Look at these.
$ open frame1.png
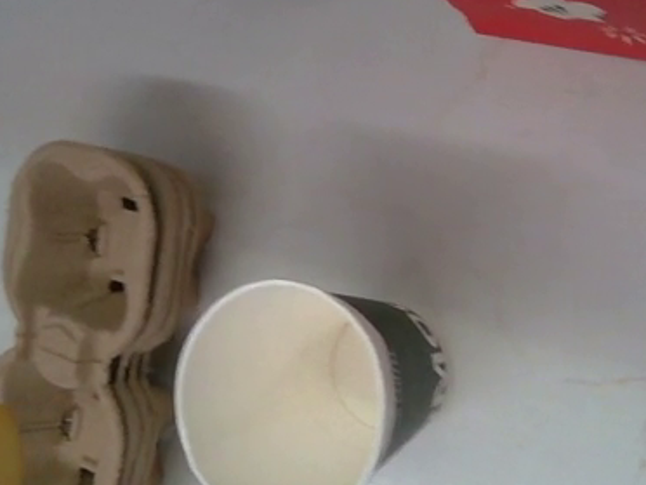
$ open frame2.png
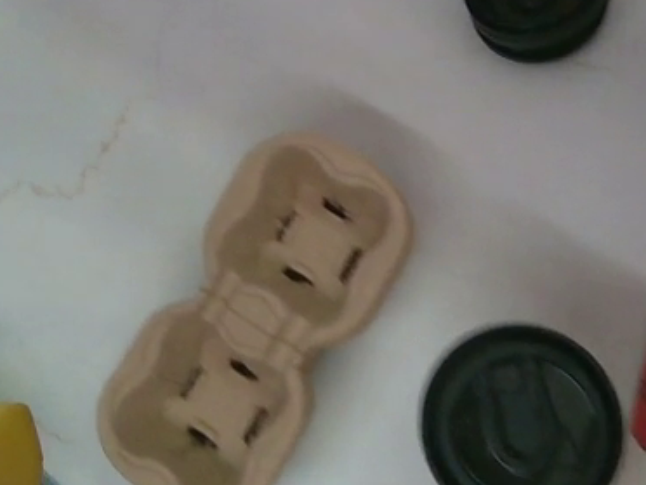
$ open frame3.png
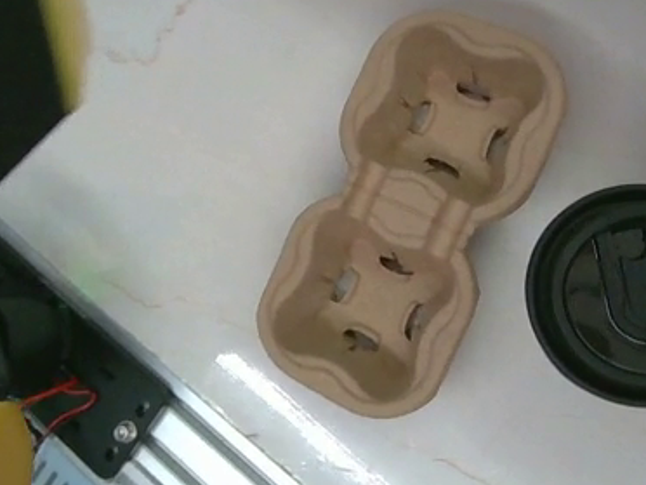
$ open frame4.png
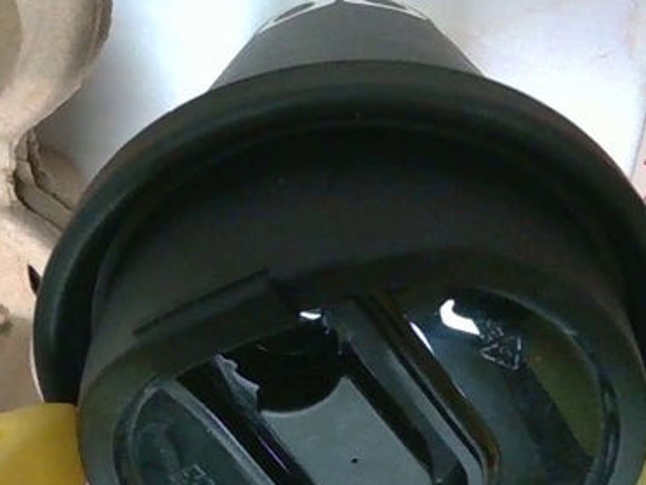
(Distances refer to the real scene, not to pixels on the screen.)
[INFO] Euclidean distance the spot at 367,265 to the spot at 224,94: 27mm
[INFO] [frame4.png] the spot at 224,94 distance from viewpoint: 79mm
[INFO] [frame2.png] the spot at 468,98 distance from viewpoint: 452mm
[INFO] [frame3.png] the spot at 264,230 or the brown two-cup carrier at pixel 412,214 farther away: the spot at 264,230
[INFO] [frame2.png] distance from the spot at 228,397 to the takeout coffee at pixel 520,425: 186mm
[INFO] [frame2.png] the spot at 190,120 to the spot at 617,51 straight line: 298mm
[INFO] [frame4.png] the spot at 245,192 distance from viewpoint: 78mm
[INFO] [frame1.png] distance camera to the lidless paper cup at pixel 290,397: 326mm
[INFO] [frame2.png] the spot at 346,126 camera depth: 465mm
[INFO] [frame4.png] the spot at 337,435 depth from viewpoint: 83mm
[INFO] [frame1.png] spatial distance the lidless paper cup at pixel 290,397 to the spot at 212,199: 134mm
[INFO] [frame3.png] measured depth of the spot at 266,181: 435mm
